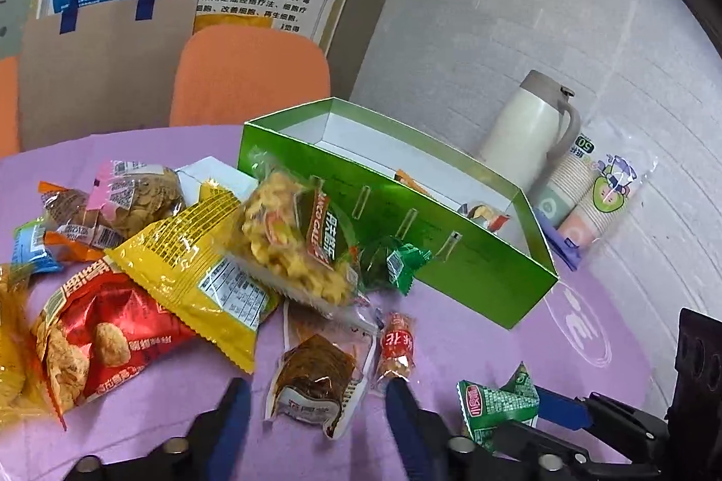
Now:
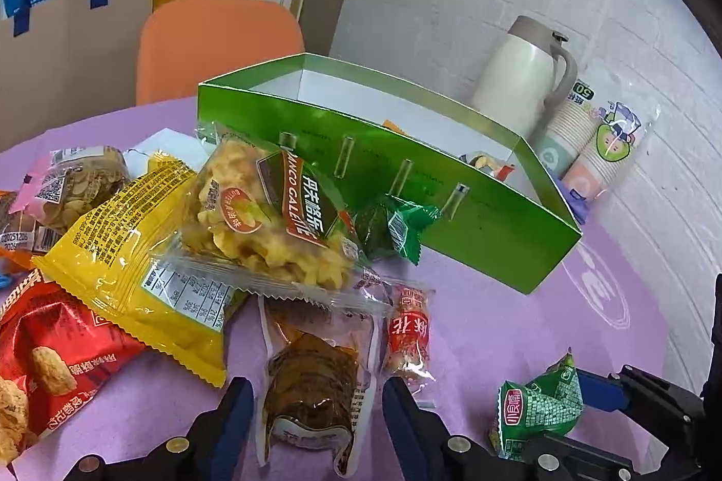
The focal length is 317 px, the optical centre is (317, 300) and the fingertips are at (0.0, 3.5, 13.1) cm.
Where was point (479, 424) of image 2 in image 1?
[457, 421]
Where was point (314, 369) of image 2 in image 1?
[320, 356]
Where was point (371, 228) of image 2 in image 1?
[372, 262]
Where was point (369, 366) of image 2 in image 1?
[364, 370]
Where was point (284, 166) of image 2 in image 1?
[314, 201]
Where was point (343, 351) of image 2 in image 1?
[344, 354]
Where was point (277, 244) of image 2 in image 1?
[298, 260]
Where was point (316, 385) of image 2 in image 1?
[319, 368]
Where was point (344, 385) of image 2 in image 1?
[340, 375]
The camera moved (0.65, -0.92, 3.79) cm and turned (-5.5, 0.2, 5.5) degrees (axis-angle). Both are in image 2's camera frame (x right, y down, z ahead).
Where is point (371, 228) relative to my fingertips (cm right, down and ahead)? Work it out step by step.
In image 1: (372, 262)
Lens distortion: small
Without the rotation = (372, 262) rotated by (5.5, -0.2, -5.5) degrees = (366, 226)
Shift in x = 366 - 371 = -5 px, too small to triangulate
Estimated depth ≈ 16.9 cm
Right of the camera = (x - centre x) · depth / focal length = (371 - 317) · 16.9 / 317 = 2.9 cm
Down from the camera = (y - centre y) · depth / focal length = (228 - 300) · 16.9 / 317 = -3.8 cm
Offset = (right, down, depth) - fingertips = (2.9, -3.8, 16.9) - (0.0, 3.5, 13.1) = (2.9, -7.3, 3.8) cm
If I closed now, would that point be between the fingertips? no
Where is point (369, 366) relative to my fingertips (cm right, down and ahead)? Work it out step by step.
In image 1: (364, 370)
Lens distortion: small
Without the rotation = (364, 370) rotated by (5.5, -0.2, -5.5) degrees = (367, 334)
Shift in y = 334 - 366 = -32 px
Pixels from centre = 334 - 300 = 34 px
Depth = (focal length · move down - pixels from centre · move ahead) / shift = (317 · (-0.92) - 34 · 3.79) / (-32) = (-291.64 - 128.86) / (-32) = -420.5 / (-32) = 13.1 cm
Right of the camera = (x - centre x) · depth / focal length = (369 - 317) · 13.1 / 317 = 2.1 cm
Down from the camera = (y - centre y) · depth / focal length = (366 - 300) · 13.1 / 317 = 2.7 cm
Offset = (right, down, depth) - fingertips = (2.1, 2.7, 13.1) - (0.0, 3.5, 13.1) = (2.1, -0.8, 0.0) cm
If I closed now, would that point be between the fingertips? maybe
